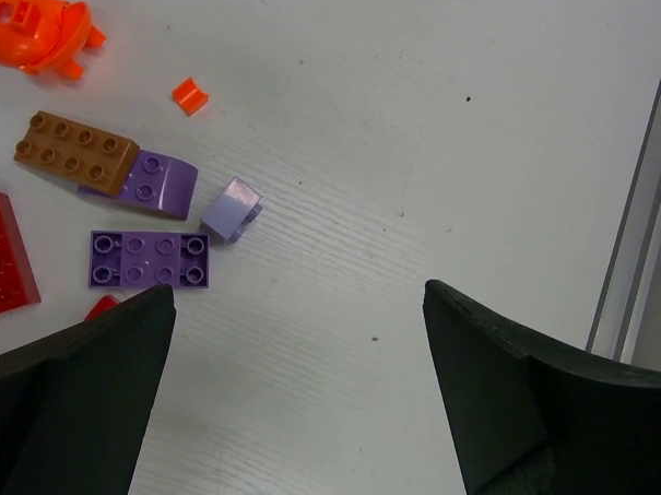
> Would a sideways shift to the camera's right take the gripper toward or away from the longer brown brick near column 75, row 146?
away from
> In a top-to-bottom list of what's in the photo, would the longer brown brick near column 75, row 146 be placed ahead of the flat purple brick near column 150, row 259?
yes
